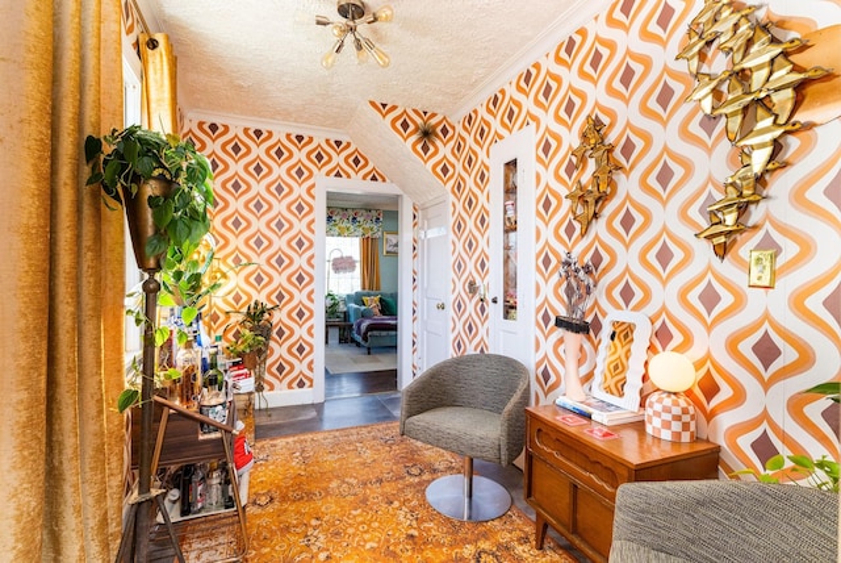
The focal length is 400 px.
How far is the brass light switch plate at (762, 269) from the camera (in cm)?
143.5
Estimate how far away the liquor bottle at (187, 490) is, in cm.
194.4
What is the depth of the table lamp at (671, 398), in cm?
160.1
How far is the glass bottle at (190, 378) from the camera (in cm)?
179.6
